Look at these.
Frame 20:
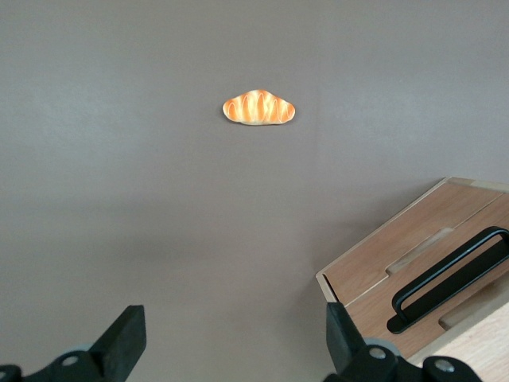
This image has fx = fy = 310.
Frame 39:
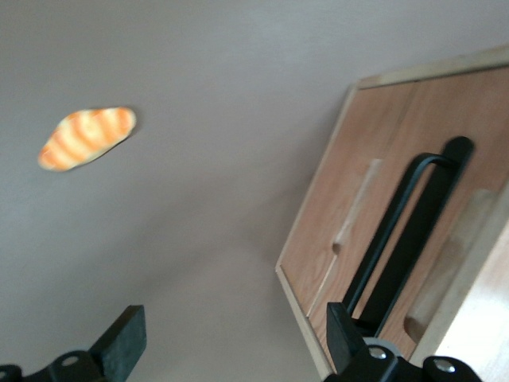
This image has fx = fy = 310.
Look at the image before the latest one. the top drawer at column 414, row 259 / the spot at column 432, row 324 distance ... 12.0 cm
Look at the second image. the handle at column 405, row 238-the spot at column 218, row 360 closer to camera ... The handle at column 405, row 238
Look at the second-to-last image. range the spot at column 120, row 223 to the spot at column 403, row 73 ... 63.0 cm
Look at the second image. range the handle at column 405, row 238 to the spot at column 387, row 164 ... 8.9 cm
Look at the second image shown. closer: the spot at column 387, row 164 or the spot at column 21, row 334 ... The spot at column 387, row 164
